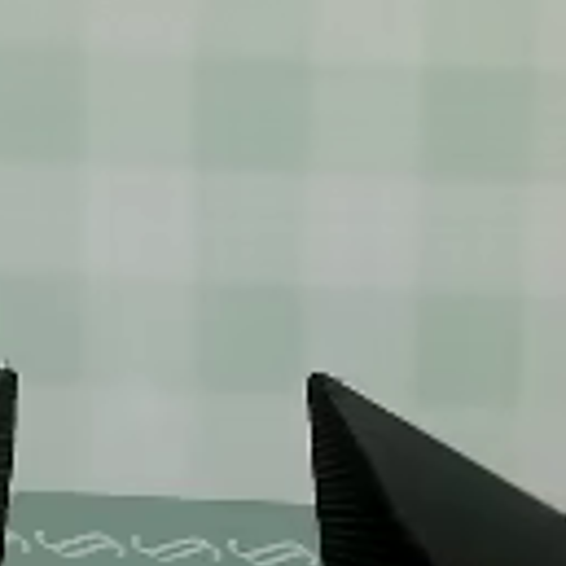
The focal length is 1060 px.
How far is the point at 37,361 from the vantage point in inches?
14.19

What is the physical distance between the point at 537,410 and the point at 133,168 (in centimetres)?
16.3

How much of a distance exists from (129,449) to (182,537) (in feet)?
0.122

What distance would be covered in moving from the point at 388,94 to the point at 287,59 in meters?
0.036

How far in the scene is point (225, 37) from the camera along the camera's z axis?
35.1cm

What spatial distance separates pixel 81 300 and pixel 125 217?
0.033 m

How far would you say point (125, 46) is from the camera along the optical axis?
349 mm

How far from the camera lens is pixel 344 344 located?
36.9 cm

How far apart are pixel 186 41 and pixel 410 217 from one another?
0.316ft

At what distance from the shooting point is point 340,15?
13.85 inches

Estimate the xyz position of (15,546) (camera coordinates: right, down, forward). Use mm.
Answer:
(-94, 93, 365)

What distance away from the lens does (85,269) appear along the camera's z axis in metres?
0.358

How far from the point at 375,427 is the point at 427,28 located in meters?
0.270

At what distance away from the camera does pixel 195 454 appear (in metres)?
0.368

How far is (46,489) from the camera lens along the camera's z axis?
36.4cm

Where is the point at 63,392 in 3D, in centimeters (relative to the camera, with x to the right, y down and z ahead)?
(-7.6, 3.8, 36.2)

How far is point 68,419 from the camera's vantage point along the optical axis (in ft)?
1.190

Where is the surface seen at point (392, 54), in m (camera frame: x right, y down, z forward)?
(0.036, -0.076, 0.355)
